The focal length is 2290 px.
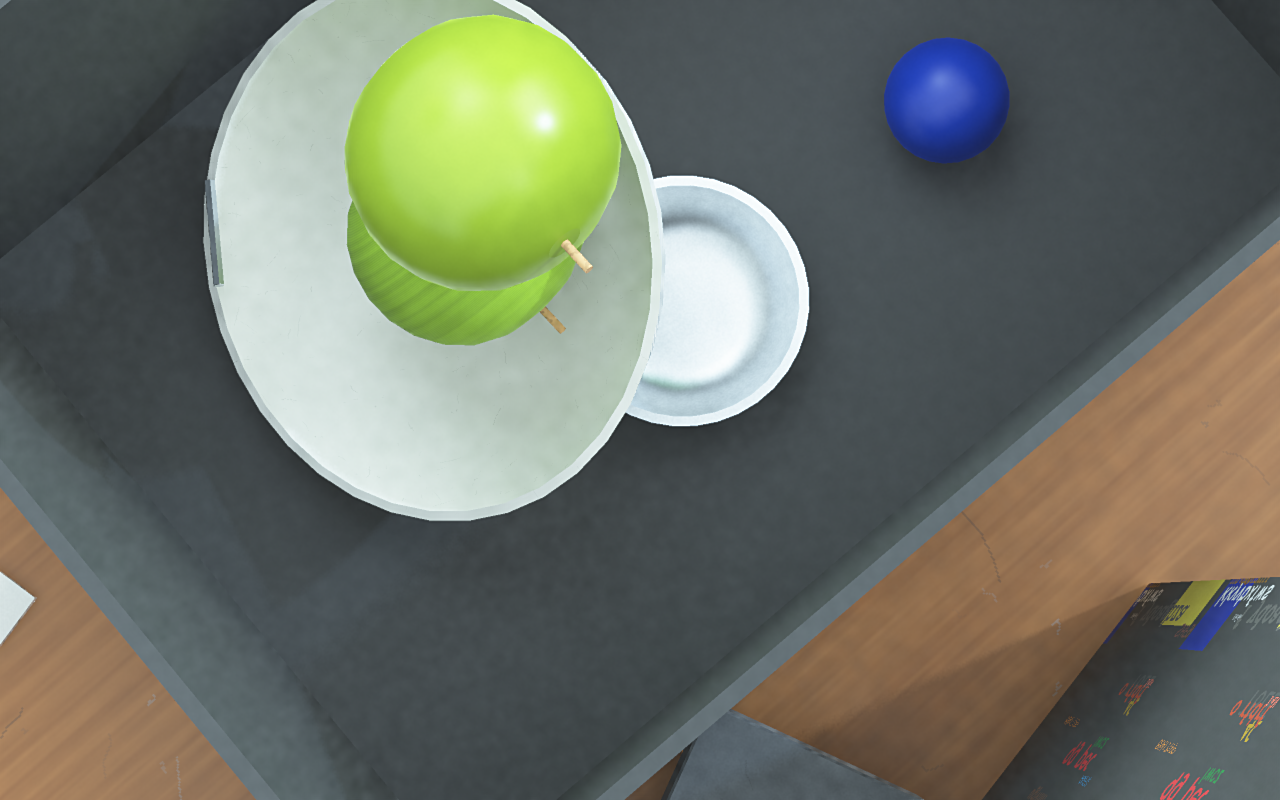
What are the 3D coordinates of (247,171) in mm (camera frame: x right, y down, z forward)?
(-124, -72, 725)

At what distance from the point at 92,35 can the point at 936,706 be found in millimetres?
334

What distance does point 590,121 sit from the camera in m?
0.59

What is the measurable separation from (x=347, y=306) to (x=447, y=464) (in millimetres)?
66

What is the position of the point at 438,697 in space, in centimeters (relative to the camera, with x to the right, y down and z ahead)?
(-6.5, 9.5, 73.4)

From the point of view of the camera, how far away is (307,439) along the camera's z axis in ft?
2.37

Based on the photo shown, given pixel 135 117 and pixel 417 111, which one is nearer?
pixel 417 111

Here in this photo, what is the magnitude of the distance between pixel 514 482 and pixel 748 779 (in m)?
0.12

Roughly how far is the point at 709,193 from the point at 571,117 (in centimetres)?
14.9

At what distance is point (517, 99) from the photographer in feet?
1.90

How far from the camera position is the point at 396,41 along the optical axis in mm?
706

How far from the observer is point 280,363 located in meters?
0.73

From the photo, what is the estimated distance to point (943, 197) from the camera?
0.75m

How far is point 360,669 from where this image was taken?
0.73m

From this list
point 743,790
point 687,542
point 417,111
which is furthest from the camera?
point 687,542

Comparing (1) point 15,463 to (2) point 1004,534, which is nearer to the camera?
(1) point 15,463

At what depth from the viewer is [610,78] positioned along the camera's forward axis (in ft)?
2.47
